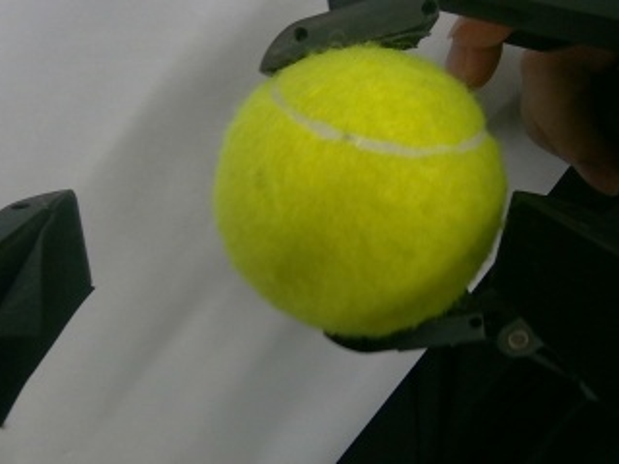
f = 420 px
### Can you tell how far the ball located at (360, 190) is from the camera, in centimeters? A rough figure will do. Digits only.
9

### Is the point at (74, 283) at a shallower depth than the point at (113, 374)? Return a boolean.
true

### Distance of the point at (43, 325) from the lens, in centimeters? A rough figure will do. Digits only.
7

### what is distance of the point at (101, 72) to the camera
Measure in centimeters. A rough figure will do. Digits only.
16

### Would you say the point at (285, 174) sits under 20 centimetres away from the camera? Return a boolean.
true

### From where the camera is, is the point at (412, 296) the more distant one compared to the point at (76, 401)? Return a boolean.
false

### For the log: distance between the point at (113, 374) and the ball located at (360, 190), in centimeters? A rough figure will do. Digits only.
15

